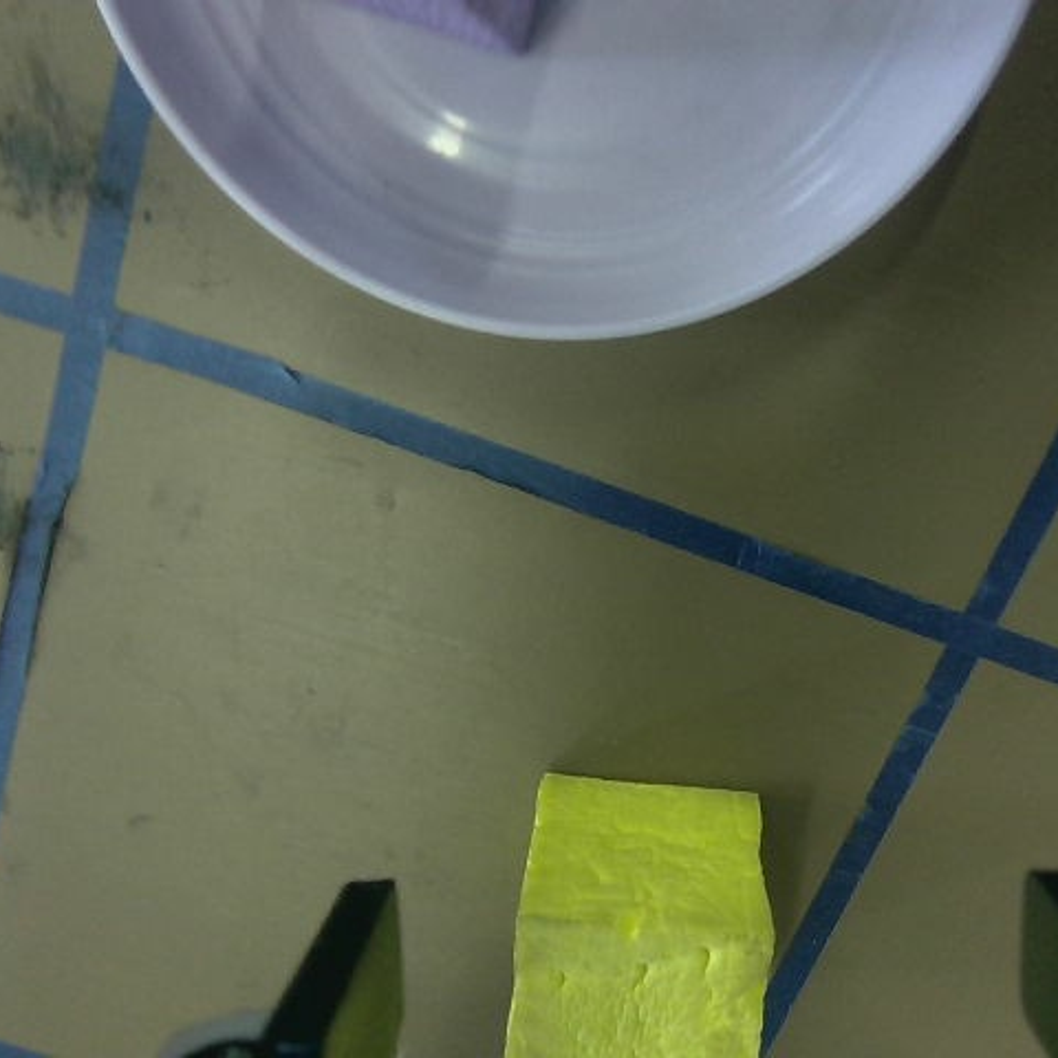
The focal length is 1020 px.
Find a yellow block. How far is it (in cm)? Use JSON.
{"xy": [644, 942], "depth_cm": 23.4}
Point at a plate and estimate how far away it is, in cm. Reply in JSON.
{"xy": [640, 175], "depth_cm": 23.6}
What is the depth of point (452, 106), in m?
0.232
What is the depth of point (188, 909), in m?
0.302
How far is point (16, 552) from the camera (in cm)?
26.9
